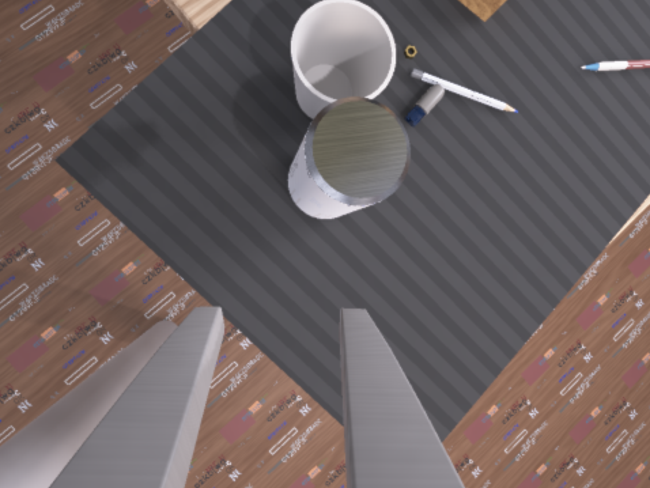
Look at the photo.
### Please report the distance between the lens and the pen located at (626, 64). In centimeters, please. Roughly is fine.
It's 40 cm away.

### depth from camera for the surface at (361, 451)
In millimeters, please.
The depth is 75 mm.

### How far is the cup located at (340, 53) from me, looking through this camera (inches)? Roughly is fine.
I'd estimate 13 in.

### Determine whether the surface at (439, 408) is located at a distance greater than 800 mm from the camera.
No.

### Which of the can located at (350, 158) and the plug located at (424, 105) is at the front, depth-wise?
The closer one is the can.

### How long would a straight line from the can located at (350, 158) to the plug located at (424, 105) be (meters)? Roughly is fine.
Around 0.16 m, point to point.

